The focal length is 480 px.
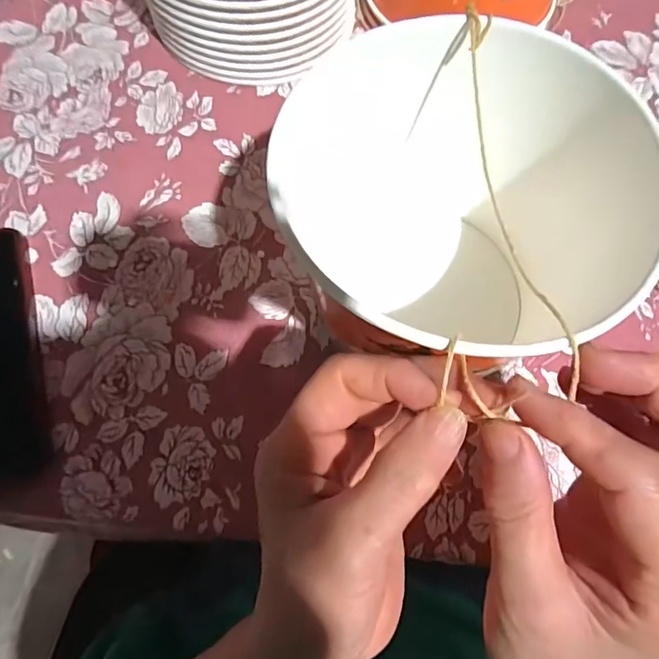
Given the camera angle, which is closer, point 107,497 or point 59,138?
point 107,497

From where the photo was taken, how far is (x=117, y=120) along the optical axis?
0.371 meters

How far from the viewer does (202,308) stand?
319mm

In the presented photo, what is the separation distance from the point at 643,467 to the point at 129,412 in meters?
0.266

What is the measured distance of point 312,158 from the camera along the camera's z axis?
249 millimetres

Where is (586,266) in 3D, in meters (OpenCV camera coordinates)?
(0.138, -0.034, 0.254)

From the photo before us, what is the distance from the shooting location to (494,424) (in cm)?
16.3

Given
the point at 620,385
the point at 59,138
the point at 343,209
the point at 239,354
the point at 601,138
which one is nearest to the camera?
the point at 620,385

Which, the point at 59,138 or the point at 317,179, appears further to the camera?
the point at 59,138

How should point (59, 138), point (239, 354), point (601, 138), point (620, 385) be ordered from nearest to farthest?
1. point (620, 385)
2. point (601, 138)
3. point (239, 354)
4. point (59, 138)

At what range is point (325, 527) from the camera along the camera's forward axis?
16.4 cm

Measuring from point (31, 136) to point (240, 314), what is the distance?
215 millimetres

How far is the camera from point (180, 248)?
13.11 inches

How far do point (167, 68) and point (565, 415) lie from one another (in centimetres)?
39.2

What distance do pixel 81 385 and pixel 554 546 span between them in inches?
10.68

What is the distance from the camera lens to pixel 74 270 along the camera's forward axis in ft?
1.072

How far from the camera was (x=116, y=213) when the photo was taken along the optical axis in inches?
13.48

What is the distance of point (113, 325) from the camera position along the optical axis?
0.313 m

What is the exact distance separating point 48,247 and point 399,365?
0.276 m

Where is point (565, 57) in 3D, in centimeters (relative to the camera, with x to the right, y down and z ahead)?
(11.0, -12.6, 22.1)

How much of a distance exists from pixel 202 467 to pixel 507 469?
0.607 feet

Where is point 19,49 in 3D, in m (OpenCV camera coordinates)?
(-0.246, -0.223, 0.394)

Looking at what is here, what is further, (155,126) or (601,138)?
(155,126)
